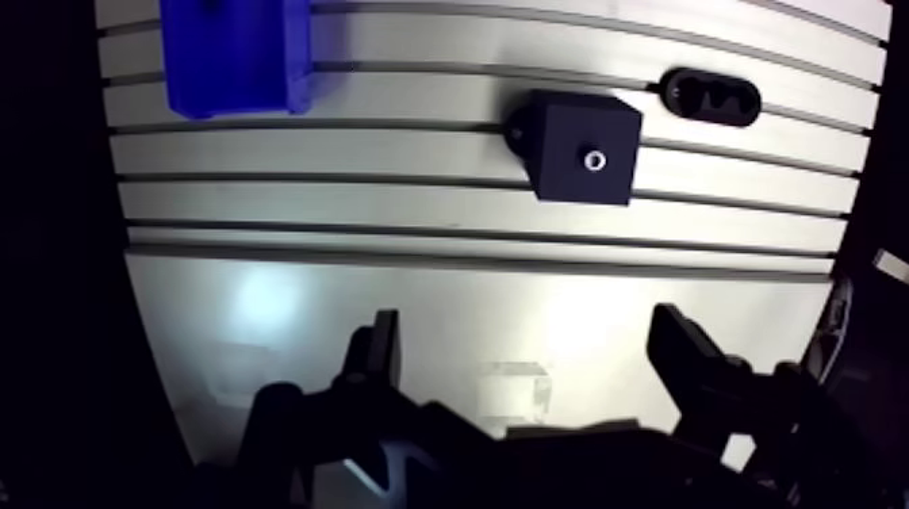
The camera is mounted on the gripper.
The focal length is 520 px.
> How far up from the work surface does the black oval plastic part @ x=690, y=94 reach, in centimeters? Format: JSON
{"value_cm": 4.0}
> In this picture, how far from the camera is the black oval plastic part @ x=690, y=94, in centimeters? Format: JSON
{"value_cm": 39.5}
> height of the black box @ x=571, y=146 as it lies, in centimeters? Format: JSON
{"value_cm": 7.5}
